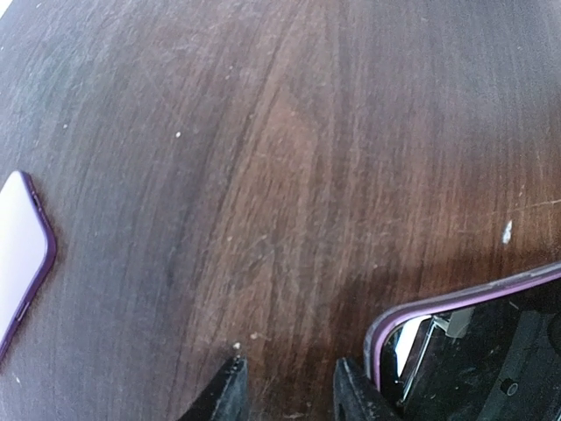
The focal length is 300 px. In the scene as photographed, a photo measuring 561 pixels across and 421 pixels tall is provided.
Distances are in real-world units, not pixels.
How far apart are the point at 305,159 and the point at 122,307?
9.8cm

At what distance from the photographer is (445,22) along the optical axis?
0.362 feet

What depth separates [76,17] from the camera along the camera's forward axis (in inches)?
5.88

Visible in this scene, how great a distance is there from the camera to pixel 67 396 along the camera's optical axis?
0.348 ft

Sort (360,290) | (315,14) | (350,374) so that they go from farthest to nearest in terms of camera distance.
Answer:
1. (315,14)
2. (360,290)
3. (350,374)

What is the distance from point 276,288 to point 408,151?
7.0 cm

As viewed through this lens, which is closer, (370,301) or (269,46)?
(370,301)

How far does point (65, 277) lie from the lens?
11.5 centimetres

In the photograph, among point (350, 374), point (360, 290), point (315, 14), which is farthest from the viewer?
point (315, 14)

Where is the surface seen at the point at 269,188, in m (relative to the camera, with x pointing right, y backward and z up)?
(-0.007, -0.108, 0.012)

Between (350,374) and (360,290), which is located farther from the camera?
(360,290)

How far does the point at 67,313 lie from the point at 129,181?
0.242 ft

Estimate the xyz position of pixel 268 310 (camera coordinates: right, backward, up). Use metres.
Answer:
(-0.007, -0.101, -0.032)

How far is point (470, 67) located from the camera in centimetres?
10.5

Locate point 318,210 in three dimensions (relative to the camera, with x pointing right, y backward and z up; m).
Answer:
(0.011, -0.104, 0.003)

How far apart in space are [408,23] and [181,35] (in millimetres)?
114

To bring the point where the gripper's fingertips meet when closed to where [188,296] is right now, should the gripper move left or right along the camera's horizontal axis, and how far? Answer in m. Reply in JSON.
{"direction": "left", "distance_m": 0.039}

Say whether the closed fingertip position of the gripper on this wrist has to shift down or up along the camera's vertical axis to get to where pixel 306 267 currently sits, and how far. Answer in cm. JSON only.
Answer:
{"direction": "up", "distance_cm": 3.6}

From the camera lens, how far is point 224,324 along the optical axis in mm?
103

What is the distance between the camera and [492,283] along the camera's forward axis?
0.092m

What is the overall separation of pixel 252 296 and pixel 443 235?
0.072 metres

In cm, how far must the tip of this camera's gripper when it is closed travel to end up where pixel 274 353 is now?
1.0

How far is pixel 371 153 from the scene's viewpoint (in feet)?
0.345

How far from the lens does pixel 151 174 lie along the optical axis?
116 millimetres

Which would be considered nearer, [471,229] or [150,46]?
[471,229]

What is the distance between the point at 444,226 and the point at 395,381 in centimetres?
5.8

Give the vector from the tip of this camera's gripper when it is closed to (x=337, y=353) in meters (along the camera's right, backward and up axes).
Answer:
(0.016, -0.003, 0.005)
